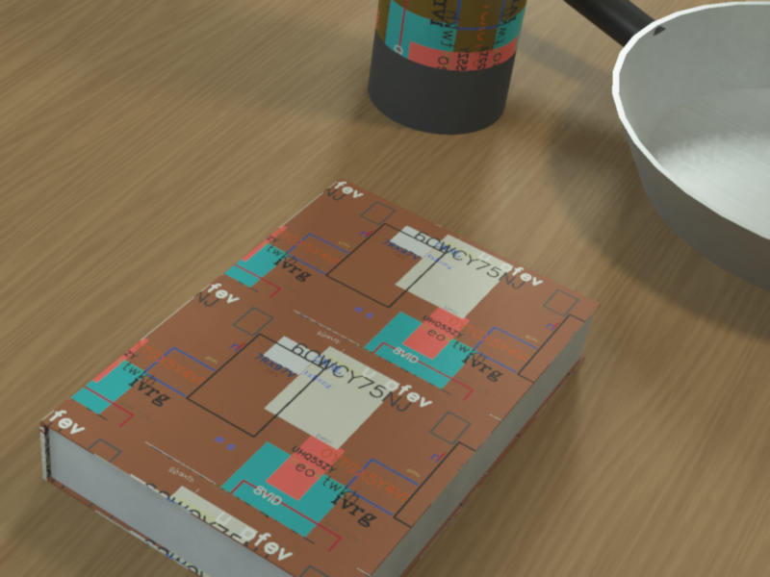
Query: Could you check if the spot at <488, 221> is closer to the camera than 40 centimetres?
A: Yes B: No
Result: B: No
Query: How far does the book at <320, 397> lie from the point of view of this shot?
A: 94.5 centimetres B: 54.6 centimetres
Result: B: 54.6 centimetres
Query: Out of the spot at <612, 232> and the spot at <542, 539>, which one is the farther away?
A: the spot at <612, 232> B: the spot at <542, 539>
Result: A: the spot at <612, 232>
